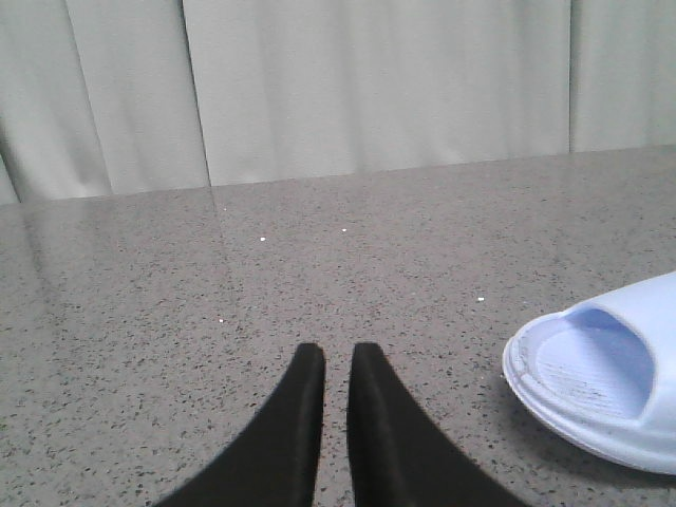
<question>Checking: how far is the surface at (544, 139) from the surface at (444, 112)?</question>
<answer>The distance is about 12.6 centimetres.</answer>
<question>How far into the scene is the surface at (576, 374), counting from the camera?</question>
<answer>22.5 centimetres from the camera.</answer>
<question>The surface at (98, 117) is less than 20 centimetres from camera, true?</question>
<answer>Nope.</answer>
